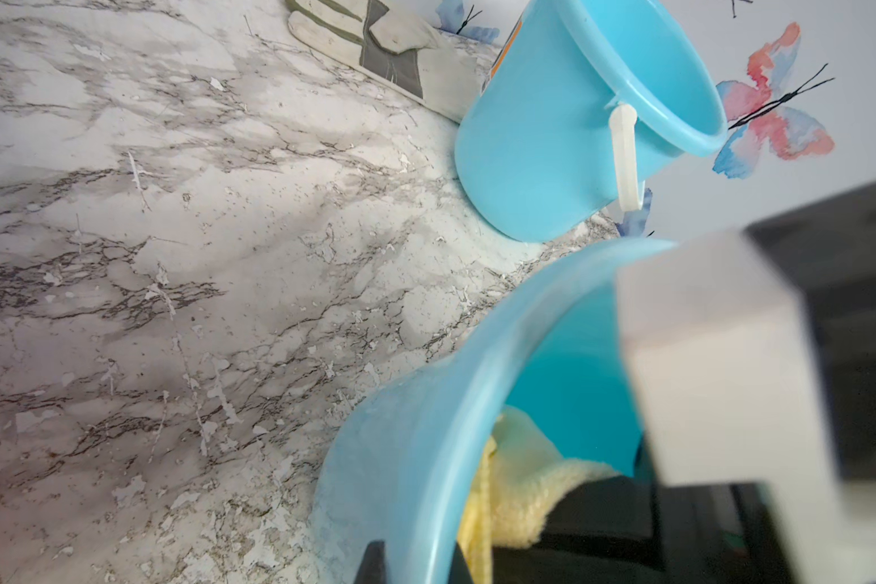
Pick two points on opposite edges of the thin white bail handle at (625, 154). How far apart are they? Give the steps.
Physical size ≈ 8.9 cm
Edges: (621, 103), (631, 211)
Size in pixels = √((631 − 621)² + (211 − 103)²) = 108 px
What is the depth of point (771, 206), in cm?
49.0
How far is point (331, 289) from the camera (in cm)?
30.2
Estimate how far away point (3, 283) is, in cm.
20.8
